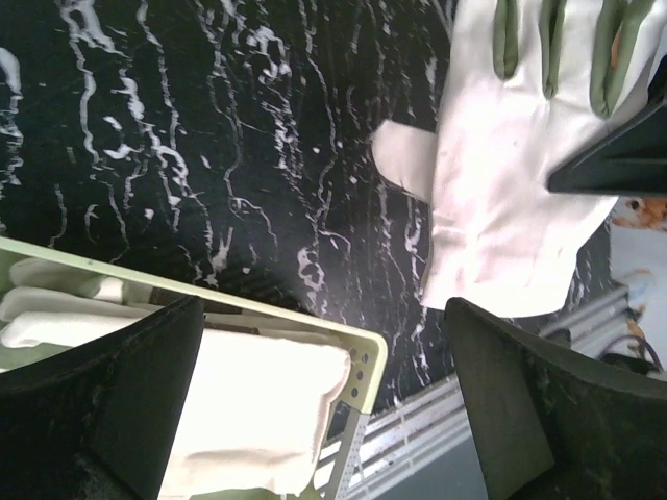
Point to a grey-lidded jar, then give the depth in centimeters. No grey-lidded jar visible.
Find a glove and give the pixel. (510, 188)
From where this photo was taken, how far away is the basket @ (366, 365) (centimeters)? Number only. 33.5
